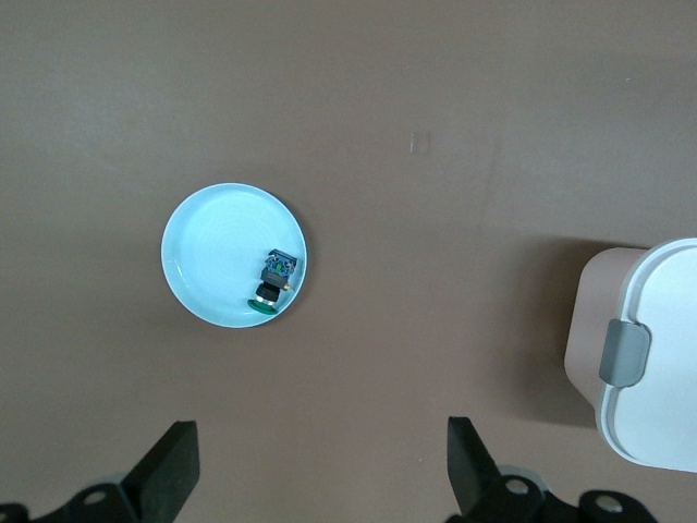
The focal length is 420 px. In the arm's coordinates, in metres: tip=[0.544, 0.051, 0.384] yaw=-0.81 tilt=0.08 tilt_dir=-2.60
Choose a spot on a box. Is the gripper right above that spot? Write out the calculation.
Box: at (653, 372)
Spot straight below the gripper: (349, 265)
Gap right in the image ≈ 0.301 m
Gap up in the image ≈ -0.087 m
Image right, in the arm's axes = (cos(yaw), sin(yaw)) = (cos(-0.81), sin(-0.81)) = (0.689, -0.724)
Image up, in the arm's axes = (-sin(yaw), cos(yaw)) = (0.724, 0.689)
Move = gap right · image right + gap up · image up = 0.301 · (0.689, -0.724) + (-0.087) · (0.724, 0.689) = (0.144, -0.278) m
New position = tip + move = (0.544, 0.051) + (0.144, -0.278) = (0.688, -0.227) m
Length of the move = √(0.144² + (-0.278)²) = 0.313 m
Lined up (within 0.02 m)? 0.313 ≥ 0.02, so no
